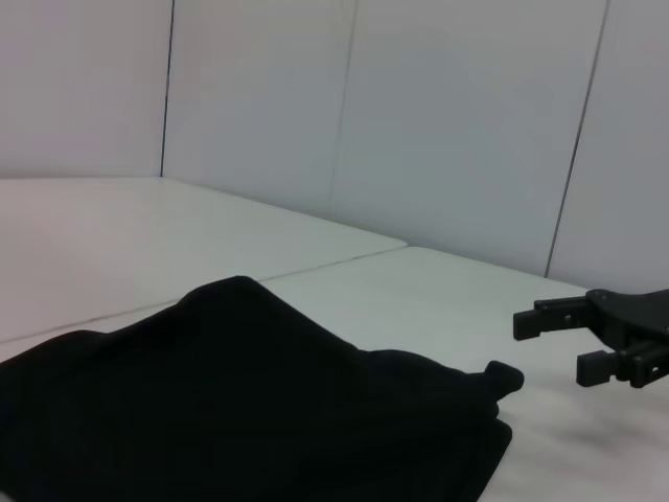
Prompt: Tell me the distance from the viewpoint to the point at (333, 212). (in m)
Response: 1.002

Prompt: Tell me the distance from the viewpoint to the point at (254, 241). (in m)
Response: 0.798

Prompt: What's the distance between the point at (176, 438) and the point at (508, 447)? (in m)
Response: 0.197

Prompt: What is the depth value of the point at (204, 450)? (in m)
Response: 0.334

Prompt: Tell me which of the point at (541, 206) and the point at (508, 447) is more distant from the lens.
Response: point at (541, 206)

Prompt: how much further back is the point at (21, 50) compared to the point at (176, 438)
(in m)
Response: 0.578

